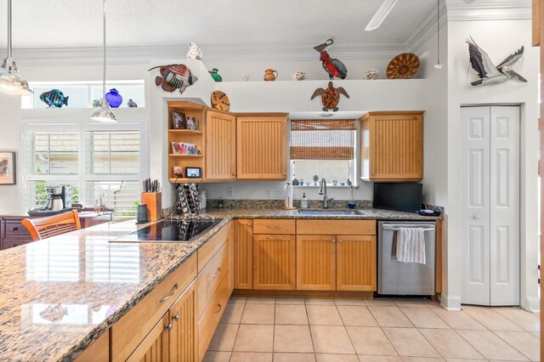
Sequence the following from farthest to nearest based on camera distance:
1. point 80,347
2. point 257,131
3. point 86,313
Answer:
point 257,131 → point 86,313 → point 80,347

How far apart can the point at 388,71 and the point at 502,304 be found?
2.83 m

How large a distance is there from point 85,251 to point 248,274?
1.75m

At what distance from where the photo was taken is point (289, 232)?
289cm

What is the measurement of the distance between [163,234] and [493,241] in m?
3.16

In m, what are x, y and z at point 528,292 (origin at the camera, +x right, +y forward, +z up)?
(2.55, 2.60, -1.11)

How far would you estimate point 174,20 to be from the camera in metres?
2.93

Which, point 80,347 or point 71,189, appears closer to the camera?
point 80,347

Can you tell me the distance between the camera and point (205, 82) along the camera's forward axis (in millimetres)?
2852

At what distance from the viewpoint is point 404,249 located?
8.96ft

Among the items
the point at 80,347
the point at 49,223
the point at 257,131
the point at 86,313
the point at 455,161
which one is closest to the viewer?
the point at 80,347

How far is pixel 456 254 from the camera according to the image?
8.81 ft

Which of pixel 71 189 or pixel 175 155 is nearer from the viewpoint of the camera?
pixel 175 155

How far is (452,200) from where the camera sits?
267cm

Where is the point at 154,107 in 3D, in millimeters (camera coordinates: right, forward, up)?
(-1212, 2689, 757)

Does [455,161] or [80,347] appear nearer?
[80,347]

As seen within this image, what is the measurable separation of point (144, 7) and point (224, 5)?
0.84 meters

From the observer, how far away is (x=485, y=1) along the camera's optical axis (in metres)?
2.58

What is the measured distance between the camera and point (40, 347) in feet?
2.12

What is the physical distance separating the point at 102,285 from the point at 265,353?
4.78 feet

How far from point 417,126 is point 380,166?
0.65m

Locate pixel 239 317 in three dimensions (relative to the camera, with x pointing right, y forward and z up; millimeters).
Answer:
(-313, 2498, -1305)

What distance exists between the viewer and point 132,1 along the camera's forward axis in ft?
8.59
